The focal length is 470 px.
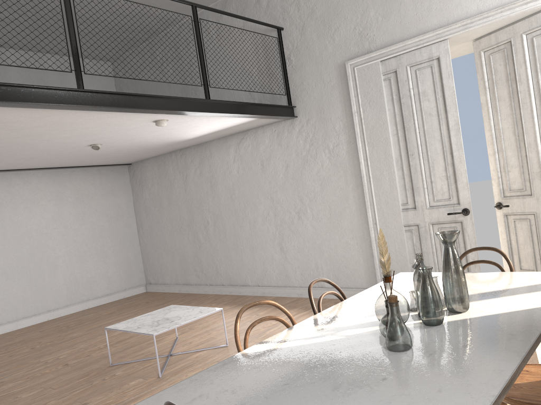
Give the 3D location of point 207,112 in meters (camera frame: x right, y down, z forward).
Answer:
(-0.67, -1.01, 5.03)

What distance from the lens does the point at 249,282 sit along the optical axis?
23.6 feet

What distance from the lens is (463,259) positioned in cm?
508

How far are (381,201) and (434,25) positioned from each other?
6.57 feet

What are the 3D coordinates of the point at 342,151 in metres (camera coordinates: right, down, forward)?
(0.90, -0.69, 5.86)

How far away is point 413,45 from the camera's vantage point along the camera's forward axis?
5116mm

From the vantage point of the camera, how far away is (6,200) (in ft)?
24.0

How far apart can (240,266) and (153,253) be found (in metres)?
2.27

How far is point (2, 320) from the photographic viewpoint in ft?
23.3

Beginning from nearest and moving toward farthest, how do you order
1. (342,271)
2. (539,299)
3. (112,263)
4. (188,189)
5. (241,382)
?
(241,382) → (539,299) → (342,271) → (188,189) → (112,263)

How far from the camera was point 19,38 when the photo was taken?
7213 millimetres

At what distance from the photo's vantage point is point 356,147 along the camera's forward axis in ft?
18.8

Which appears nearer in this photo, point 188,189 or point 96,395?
point 96,395

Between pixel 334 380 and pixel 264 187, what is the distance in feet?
17.1

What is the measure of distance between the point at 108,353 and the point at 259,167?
3.17 m

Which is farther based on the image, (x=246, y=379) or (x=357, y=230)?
(x=357, y=230)

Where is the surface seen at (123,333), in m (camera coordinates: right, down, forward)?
(-1.88, 1.62, 6.00)

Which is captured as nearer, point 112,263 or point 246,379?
point 246,379

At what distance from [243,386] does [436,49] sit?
4.44m

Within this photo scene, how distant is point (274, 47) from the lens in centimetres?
636

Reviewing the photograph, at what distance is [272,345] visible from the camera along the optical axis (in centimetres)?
214

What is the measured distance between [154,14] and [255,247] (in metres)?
3.84

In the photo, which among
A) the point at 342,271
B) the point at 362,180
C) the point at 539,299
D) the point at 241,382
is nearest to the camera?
the point at 241,382
